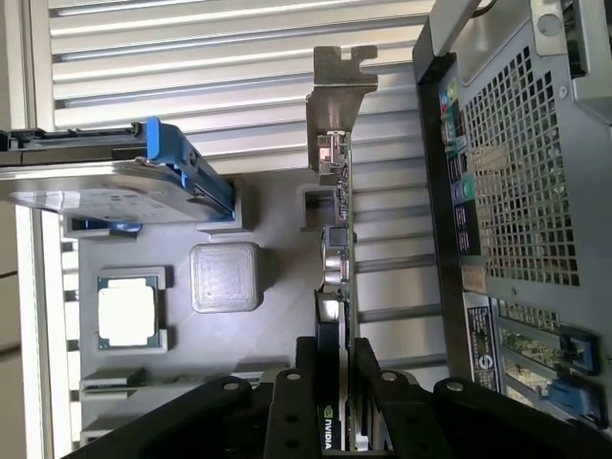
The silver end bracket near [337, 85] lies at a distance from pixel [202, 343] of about 23 cm.
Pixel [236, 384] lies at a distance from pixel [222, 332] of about 19 cm.
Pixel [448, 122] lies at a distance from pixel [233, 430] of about 25 cm.
